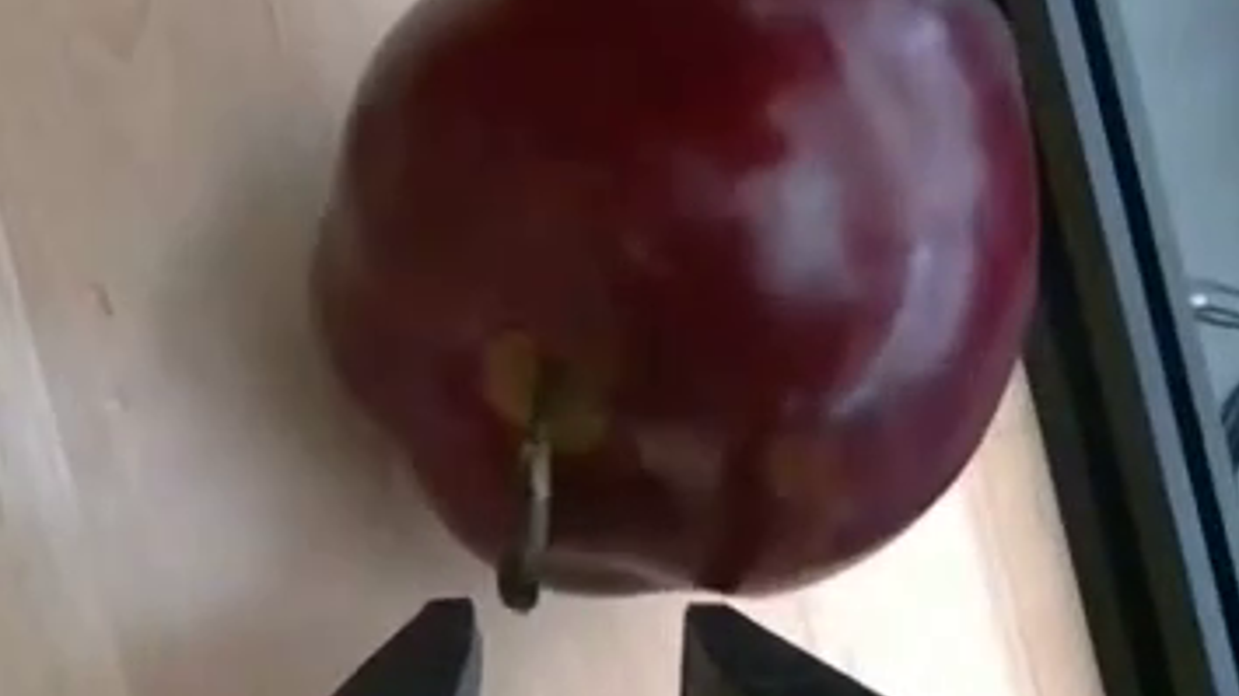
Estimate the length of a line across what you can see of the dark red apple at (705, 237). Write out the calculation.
Physical size ≈ 6.8 cm
Edge pixels: (323, 237), (1034, 237)
Size in pixels = 1034 − 323 = 711 px
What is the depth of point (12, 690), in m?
0.120
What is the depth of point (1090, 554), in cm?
19.6
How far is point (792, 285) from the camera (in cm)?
9.3
